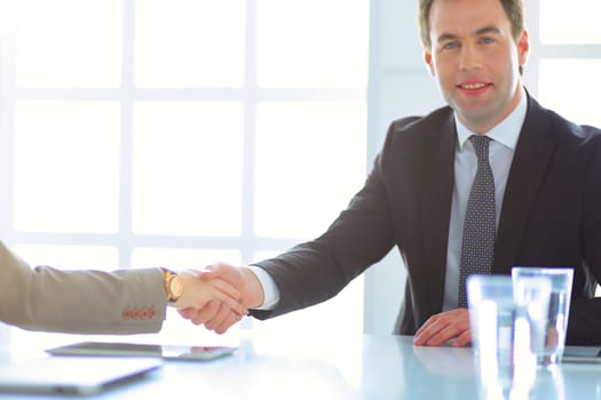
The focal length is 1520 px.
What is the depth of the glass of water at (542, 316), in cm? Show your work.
Opposite edges: (542, 268), (540, 364)
Actual size ≈ 11.0 cm
Size in pixels = √((542 − 540)² + (364 − 268)²) = 96 px
Depth = focal length × actual size ÷ size in pixels = 1520 × 11.0 ÷ 96 = 174.2 cm
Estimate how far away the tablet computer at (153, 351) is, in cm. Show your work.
Opposite edges: (53, 348), (230, 355)
Actual size ≈ 20.7 cm
Size in pixels = √((230 − 53)² + (355 − 348)²) = 177 px
Depth = focal length × actual size ÷ size in pixels = 1520 × 20.7 ÷ 177 = 177.8 cm
